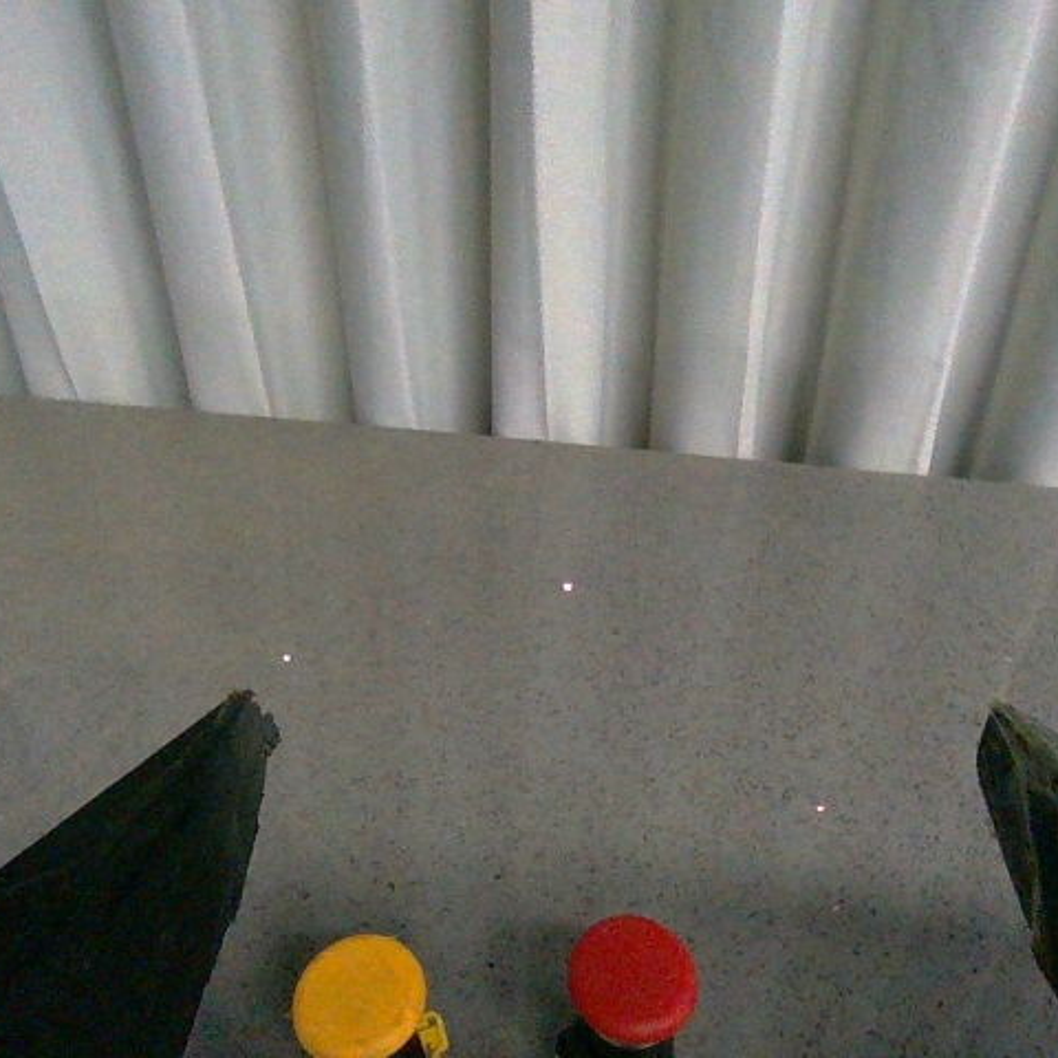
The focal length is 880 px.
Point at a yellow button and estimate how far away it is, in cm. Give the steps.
Location: (362, 992)
Opposite edges: (294, 996), (426, 996)
Apparent span = 426 - 294 = 132 px
True span ≈ 3.7 cm
Depth = focal length · true span / apparent span = 880 · 3.7 / 132 = 24.7 cm
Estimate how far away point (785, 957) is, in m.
0.328
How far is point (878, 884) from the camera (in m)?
0.357
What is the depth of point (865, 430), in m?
0.665
